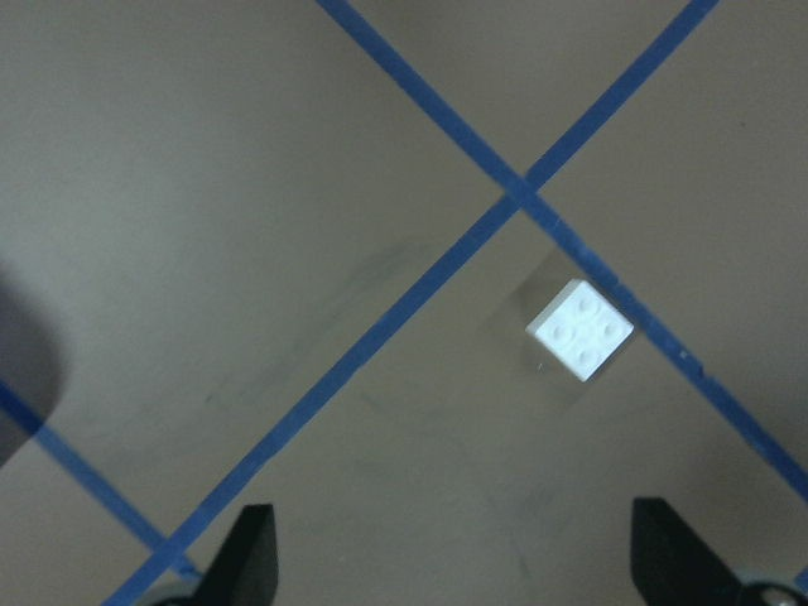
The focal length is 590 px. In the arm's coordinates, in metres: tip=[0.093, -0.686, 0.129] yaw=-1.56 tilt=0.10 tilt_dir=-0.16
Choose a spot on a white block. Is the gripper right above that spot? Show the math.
White block: pixel (578, 327)
Where the gripper would land: (428, 419)
Offset right in the picture ≈ 0.067 m
Offset up in the picture ≈ 0.043 m
Picture right, in the arm's axes = (cos(yaw), sin(yaw)) = (cos(-1.56), sin(-1.56)) = (0.011, -1.000)
Picture up, in the arm's axes = (-sin(yaw), cos(yaw)) = (1.000, 0.011)
Move = offset right × picture right + offset up × picture up = 0.067 × (0.011, -1.000) + 0.043 × (1.000, 0.011) = (0.044, -0.067) m
Target = tip + move = (0.093, -0.686) + (0.044, -0.067) = (0.137, -0.753) m
Length of the move = √(0.044² + (-0.067)²) = 0.080 m
Lined up (within 0.02 m)? 0.080 ≥ 0.02, so no
